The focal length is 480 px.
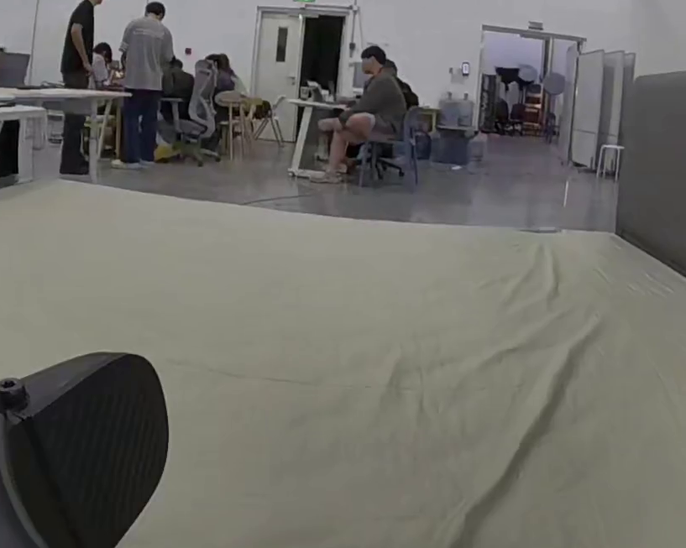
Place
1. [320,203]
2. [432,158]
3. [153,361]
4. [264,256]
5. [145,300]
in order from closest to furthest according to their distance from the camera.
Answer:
[153,361], [145,300], [264,256], [320,203], [432,158]

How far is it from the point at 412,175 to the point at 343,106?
4.065ft

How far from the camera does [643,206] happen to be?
1.130 meters

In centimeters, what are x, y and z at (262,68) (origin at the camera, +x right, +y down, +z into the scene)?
(-132.0, -304.9, 679.2)

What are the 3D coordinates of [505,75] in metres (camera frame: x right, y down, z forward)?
(2.655, -3.217, 7.020)

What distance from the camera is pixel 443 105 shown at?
6.330 meters

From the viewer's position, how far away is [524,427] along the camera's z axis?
53.9 cm

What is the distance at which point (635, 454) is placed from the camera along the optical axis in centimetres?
46.3

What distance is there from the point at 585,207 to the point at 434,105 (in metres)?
3.368

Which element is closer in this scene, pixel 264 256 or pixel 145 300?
pixel 145 300

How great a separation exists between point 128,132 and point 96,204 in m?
3.578

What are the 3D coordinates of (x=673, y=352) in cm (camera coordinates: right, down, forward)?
(51.5, 16.3, 65.2)

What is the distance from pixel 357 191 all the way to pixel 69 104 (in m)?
2.618

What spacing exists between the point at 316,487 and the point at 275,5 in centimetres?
729.5

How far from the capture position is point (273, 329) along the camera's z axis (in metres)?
0.769

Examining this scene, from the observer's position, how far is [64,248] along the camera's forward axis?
0.978 metres

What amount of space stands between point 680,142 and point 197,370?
1115 mm

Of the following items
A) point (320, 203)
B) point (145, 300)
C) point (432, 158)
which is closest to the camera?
point (145, 300)

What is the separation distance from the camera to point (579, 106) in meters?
6.213

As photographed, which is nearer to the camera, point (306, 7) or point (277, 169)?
point (277, 169)

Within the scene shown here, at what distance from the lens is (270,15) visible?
6.475 m

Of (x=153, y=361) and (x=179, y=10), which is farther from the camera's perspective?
(x=179, y=10)

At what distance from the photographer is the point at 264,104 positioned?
614.4 centimetres
